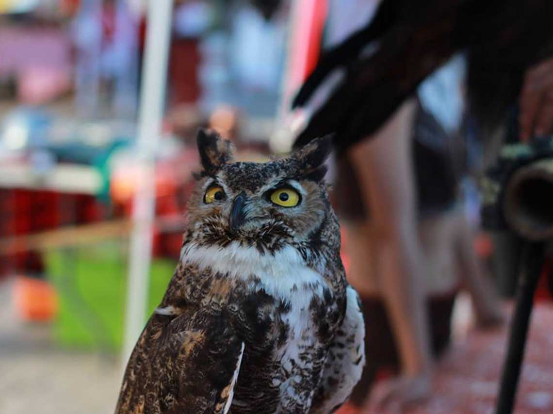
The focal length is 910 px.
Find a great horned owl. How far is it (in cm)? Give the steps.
Position in the image: (252, 298)
Edge pixels: (221, 413), (310, 143)
Span in the image = √((310 - 221)² + (413 - 143)²) = 284 px
Real span ≈ 25.0 cm
Distance from the camera = focal length × real span / span in the image = 910 × 25.0 / 284 = 80.1 cm
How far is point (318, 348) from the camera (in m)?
0.823
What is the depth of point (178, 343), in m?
0.782
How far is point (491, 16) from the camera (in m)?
1.057
